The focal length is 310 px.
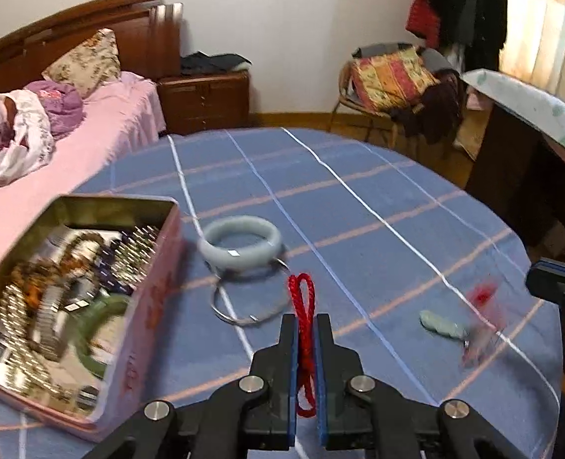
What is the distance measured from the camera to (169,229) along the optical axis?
227 millimetres

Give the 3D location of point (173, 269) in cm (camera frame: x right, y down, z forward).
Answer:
(-9.0, 3.2, 24.1)

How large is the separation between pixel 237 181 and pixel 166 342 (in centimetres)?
21.6

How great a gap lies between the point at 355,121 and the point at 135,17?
5.552 ft

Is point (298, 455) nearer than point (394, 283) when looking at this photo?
Yes

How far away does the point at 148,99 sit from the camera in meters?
1.332

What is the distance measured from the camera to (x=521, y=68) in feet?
4.315

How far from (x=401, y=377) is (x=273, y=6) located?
216.3 cm

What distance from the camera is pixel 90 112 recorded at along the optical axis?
1125 mm

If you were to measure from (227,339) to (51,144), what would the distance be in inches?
40.26

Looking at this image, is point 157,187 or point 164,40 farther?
point 164,40

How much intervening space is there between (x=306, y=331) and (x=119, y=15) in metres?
2.033

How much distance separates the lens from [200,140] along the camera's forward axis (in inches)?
17.32

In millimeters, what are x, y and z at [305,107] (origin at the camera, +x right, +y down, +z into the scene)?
(160, -919, 2179)

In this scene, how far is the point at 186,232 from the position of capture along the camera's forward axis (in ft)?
0.958

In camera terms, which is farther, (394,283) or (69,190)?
(69,190)

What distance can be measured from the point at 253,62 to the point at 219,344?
2086 millimetres

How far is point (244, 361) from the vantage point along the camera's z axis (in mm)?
191

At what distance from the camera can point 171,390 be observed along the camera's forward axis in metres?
0.169

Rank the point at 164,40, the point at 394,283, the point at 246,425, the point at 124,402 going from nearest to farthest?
the point at 246,425
the point at 124,402
the point at 394,283
the point at 164,40

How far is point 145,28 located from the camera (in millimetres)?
1379

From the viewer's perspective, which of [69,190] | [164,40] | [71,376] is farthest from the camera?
[164,40]

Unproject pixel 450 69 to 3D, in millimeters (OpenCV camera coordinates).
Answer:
(817, -812, 1209)
